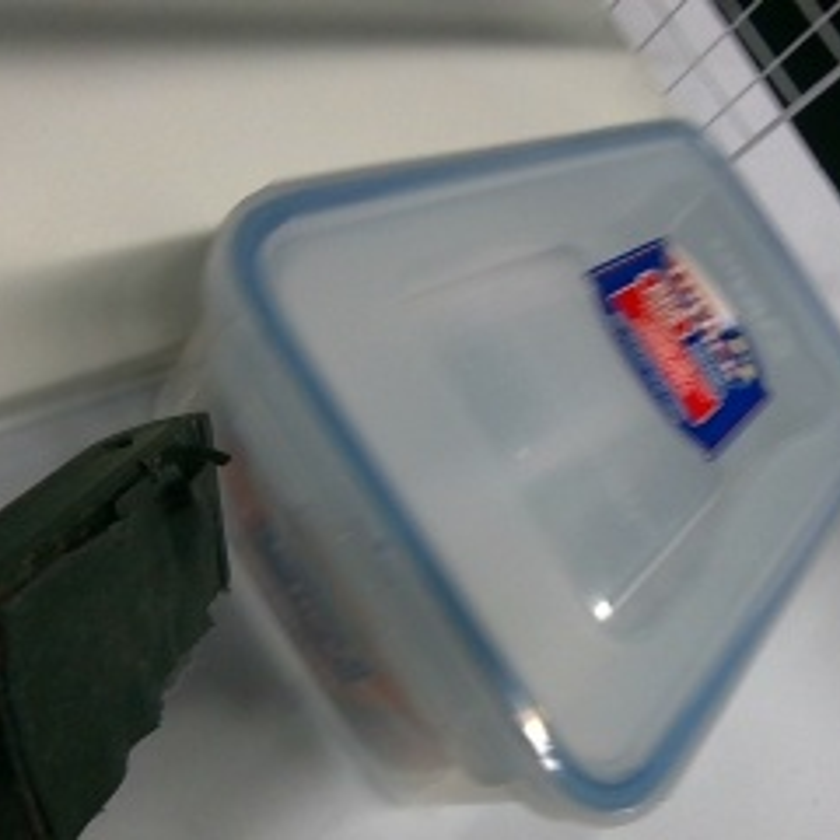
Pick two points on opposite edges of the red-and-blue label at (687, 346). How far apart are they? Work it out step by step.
Real size ≈ 5.0 cm
Edges: (627, 252), (736, 423)
Apparent size = sqrt((736 - 627)^2 + (423 - 252)^2) = 203 px
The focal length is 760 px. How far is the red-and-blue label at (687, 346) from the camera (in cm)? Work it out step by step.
Distance = focal length * real size / apparent size = 760 * 5.0 / 203 = 18.7 cm
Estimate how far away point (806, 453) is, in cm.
20.1
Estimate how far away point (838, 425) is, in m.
0.219
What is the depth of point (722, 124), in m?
0.443
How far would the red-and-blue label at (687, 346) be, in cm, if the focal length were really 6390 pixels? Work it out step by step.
Distance = focal length * real size / apparent size = 6390 * 5.0 / 203 = 157.4 cm
